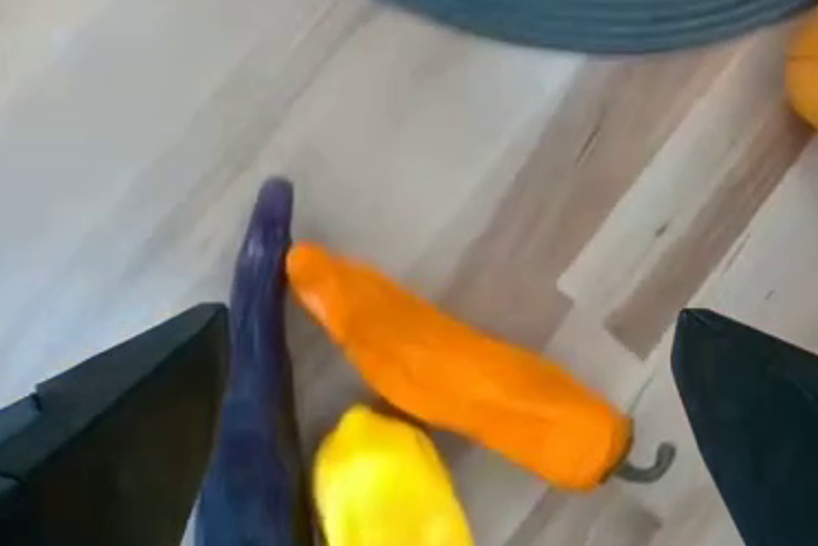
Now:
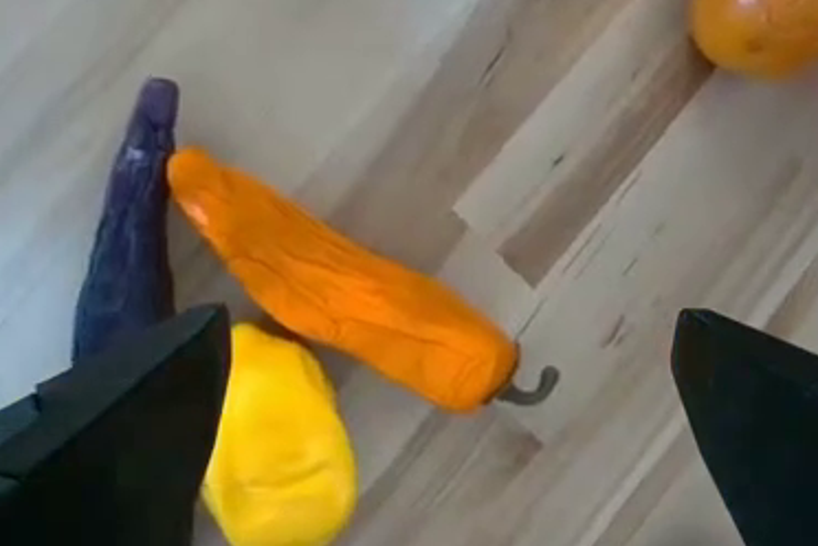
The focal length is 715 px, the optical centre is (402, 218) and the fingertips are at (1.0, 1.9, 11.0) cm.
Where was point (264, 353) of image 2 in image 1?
[381, 435]
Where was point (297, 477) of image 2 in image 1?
out of view
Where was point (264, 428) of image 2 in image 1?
[385, 511]
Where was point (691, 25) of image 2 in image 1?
[788, 92]
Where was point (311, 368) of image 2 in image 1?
[426, 450]
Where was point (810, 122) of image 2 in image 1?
out of view
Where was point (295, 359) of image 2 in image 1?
[411, 441]
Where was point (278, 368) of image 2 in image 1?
[394, 450]
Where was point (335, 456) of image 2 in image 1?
[455, 539]
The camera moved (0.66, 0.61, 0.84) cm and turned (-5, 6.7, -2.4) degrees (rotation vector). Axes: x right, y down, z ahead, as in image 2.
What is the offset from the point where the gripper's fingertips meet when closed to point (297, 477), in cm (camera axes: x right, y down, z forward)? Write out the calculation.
Match in image 1: out of view, so can't triangulate
Estimated depth ~ 19.7 cm
Right of the camera = (x - centre x) * depth / focal length = (297 - 402) * 19.7 / 715 = -2.9 cm
Down from the camera = (y - centre y) * depth / focal length = (477 - 218) * 19.7 / 715 = 7.1 cm
From the fingertips = (right, down, depth) - fingertips = (-2.9, 7.1, 19.7) - (1.0, 1.9, 11.0) = (-3.9, 5.2, 8.7) cm
Between the fingers? no
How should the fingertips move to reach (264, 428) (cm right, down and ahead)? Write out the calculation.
Match in image 1: (385, 511)
Lens distortion: small
Corrected for the turn = (385, 511) rotated by (5, -6.7, 2.4) degrees = (292, 440)
Disparity in x = 292 - 264 = 28 px
Pixels from centre = 292 - 402 = -110 px
Depth = (focal length * move right - pixels from centre * move ahead) / disparity = (715 * 0.66 - (-110) * 0.84) / 28 = (471.9 - (-92.4)) / 28 = 564.3 / 28 = 20.2 cm
Right of the camera = (x - centre x) * depth / focal length = (264 - 402) * 20.2 / 715 = -3.9 cm
Down from the camera = (y - centre y) * depth / focal length = (428 - 218) * 20.2 / 715 = 5.9 cm
From the fingertips = (right, down, depth) - fingertips = (-3.9, 5.9, 20.2) - (1.0, 1.9, 11.0) = (-4.9, 4.0, 9.2) cm
Between the fingers? no
